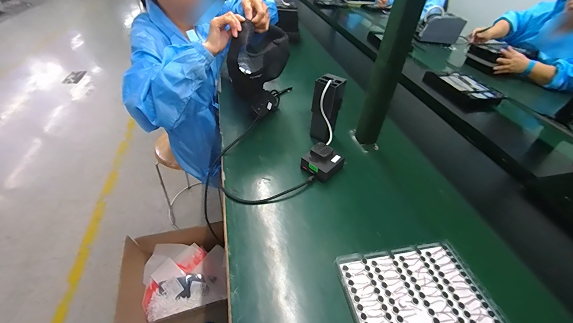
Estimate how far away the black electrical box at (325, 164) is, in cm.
58.8
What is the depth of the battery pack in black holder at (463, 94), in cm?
98.7
